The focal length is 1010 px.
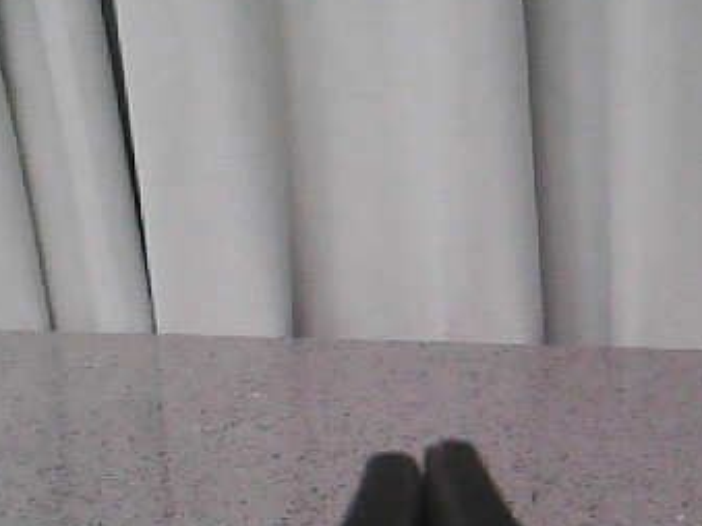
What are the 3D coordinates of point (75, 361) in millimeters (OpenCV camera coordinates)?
(-173, 62, 659)

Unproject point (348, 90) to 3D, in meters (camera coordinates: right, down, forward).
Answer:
(-0.001, -0.110, 0.641)

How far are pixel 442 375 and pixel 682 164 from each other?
0.623 feet

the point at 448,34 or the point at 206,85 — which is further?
the point at 206,85

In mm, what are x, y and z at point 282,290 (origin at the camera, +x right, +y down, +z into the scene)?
(-45, 18, 676)

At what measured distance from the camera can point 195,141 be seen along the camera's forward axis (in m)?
0.648

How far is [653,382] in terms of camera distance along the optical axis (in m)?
0.577

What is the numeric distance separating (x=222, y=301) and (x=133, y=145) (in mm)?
116

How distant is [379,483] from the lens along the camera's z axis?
0.103 m

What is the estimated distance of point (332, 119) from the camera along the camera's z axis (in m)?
0.650

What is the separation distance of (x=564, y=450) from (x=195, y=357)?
254 mm

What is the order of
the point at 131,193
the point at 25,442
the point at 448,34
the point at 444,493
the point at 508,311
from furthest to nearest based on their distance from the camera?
the point at 131,193 → the point at 508,311 → the point at 448,34 → the point at 25,442 → the point at 444,493

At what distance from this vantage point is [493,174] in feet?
2.008

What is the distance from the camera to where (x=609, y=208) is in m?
0.619

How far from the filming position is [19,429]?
569 mm

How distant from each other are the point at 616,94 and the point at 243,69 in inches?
9.00

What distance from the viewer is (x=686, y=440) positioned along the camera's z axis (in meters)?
0.509

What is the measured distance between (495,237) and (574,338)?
0.291 ft

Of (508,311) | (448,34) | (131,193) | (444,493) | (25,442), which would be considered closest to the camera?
(444,493)

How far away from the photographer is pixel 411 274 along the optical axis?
65.7cm

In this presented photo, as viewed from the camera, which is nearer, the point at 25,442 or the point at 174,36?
the point at 25,442

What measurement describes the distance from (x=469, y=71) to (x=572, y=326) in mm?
178

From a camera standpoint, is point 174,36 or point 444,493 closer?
point 444,493
